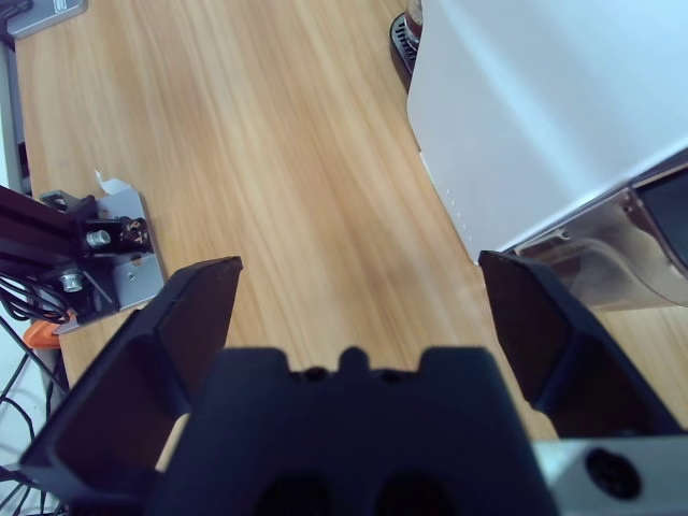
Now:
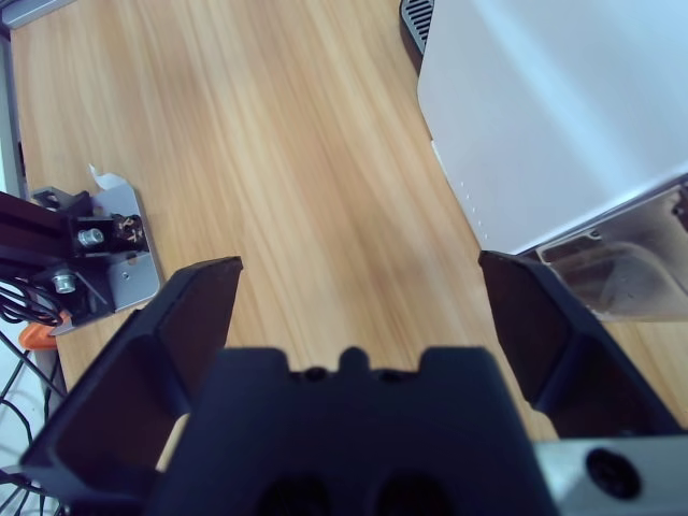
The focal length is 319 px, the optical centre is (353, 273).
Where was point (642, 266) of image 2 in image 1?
[603, 258]
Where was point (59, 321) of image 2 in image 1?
[66, 319]
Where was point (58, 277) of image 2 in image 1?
[66, 276]
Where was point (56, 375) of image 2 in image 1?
[57, 374]
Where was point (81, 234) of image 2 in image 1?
[89, 236]
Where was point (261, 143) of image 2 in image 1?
[262, 152]
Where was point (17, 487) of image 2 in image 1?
[18, 484]
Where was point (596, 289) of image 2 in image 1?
[568, 282]
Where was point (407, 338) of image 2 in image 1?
[402, 338]
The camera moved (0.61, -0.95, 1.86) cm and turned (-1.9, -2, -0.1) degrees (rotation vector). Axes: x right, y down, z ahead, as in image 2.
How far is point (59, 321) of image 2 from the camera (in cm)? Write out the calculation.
Match in image 1: (66, 319)
Lens distortion: small
Without the rotation = (66, 319) rotated by (1.9, 2, 0.1) degrees = (87, 307)
Disparity in x = 87 - 59 = 28 px
Pixels from centre = 87 - 353 = -266 px
Depth = (focal length × move right - pixels from centre × move ahead) / disparity = (319 × 0.61 - (-266) × 1.86) / 28 = (194.59 - (-494.76)) / 28 = 689.35 / 28 = 24.6 cm
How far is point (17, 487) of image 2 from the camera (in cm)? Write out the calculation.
Match in image 1: (18, 484)
Lens distortion: too large to triangulate
Depth by eye ≈ 25.7 cm
